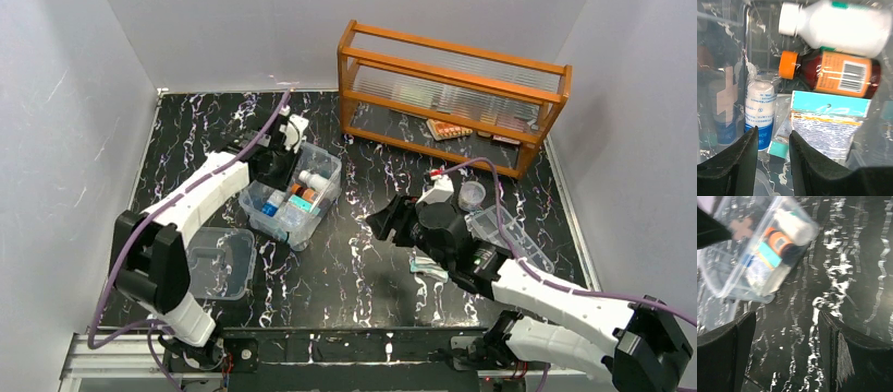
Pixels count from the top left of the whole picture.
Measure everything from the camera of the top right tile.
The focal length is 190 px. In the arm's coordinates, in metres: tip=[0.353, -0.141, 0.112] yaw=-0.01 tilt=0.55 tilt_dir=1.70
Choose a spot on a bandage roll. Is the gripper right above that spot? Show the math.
Bandage roll: pixel (758, 112)
Going straight down, the gripper lands at: (780, 103)
Offset right in the picture ≈ -0.022 m
Offset up in the picture ≈ -0.006 m
Picture right, in the arm's axes = (cos(yaw), sin(yaw)) = (cos(-0.01), sin(-0.01)) = (1.000, -0.010)
Picture up, in the arm's axes = (-sin(yaw), cos(yaw)) = (0.010, 1.000)
Move = offset right · picture right + offset up · picture up = -0.022 · (1.000, -0.010) + (-0.006) · (0.010, 1.000) = (-0.022, -0.006) m
New position = tip + move = (0.353, -0.141) + (-0.022, -0.006) = (0.331, -0.147) m
Distance to move = √((-0.022)² + (-0.006)²) = 0.023 m
Lined up (within 0.02 m)? 0.023 ≥ 0.02, so no
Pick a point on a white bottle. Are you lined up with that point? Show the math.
White bottle: pixel (843, 21)
Going straight down, the gripper lands at: (780, 103)
Offset right in the picture ≈ 0.057 m
Offset up in the picture ≈ 0.085 m
Picture right, in the arm's axes = (cos(yaw), sin(yaw)) = (cos(-0.01), sin(-0.01)) = (1.000, -0.010)
Picture up, in the arm's axes = (-sin(yaw), cos(yaw)) = (0.010, 1.000)
Move = offset right · picture right + offset up · picture up = 0.057 · (1.000, -0.010) + 0.085 · (0.010, 1.000) = (0.058, 0.084) m
New position = tip + move = (0.353, -0.141) + (0.058, 0.084) = (0.411, -0.057) m
Distance to move = √(0.058² + 0.084²) = 0.102 m
Lined up (within 0.02 m)? 0.102 ≥ 0.02, so no
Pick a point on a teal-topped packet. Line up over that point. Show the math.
Teal-topped packet: pixel (827, 124)
Going straight down, the gripper lands at: (780, 103)
Offset right in the picture ≈ 0.051 m
Offset up in the picture ≈ -0.015 m
Picture right, in the arm's axes = (cos(yaw), sin(yaw)) = (cos(-0.01), sin(-0.01)) = (1.000, -0.010)
Picture up, in the arm's axes = (-sin(yaw), cos(yaw)) = (0.010, 1.000)
Move = offset right · picture right + offset up · picture up = 0.051 · (1.000, -0.010) + (-0.015) · (0.010, 1.000) = (0.051, -0.016) m
New position = tip + move = (0.353, -0.141) + (0.051, -0.016) = (0.404, -0.157) m
Distance to move = √(0.051² + (-0.016)²) = 0.053 m
Already lined up (within 0.02 m)? 0.053 ≥ 0.02, so no
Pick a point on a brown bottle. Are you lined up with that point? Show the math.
Brown bottle: pixel (838, 78)
Going straight down, the gripper lands at: (780, 103)
Offset right in the picture ≈ 0.058 m
Offset up in the picture ≈ 0.035 m
Picture right, in the arm's axes = (cos(yaw), sin(yaw)) = (cos(-0.01), sin(-0.01)) = (1.000, -0.010)
Picture up, in the arm's axes = (-sin(yaw), cos(yaw)) = (0.010, 1.000)
Move = offset right · picture right + offset up · picture up = 0.058 · (1.000, -0.010) + 0.035 · (0.010, 1.000) = (0.058, 0.034) m
New position = tip + move = (0.353, -0.141) + (0.058, 0.034) = (0.411, -0.107) m
Distance to move = √(0.058² + 0.034²) = 0.067 m
Lined up (within 0.02 m)? 0.067 ≥ 0.02, so no
